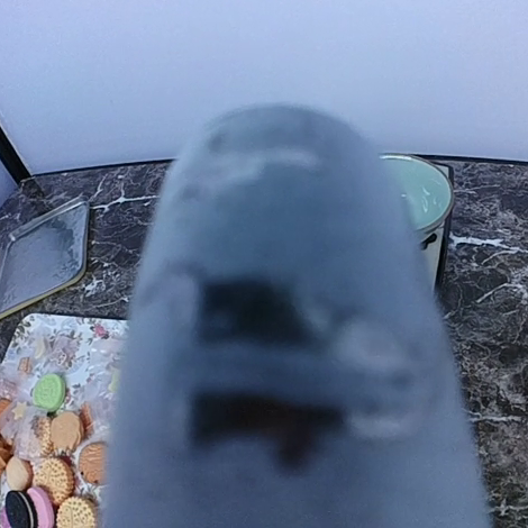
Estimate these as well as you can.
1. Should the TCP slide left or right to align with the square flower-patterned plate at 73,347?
Left
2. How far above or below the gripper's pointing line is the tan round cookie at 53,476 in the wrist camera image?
0.204 m down
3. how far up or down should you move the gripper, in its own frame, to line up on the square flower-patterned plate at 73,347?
0.156 m down
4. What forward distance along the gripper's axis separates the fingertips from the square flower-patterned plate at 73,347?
0.219 m
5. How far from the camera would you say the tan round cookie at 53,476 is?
0.256 m
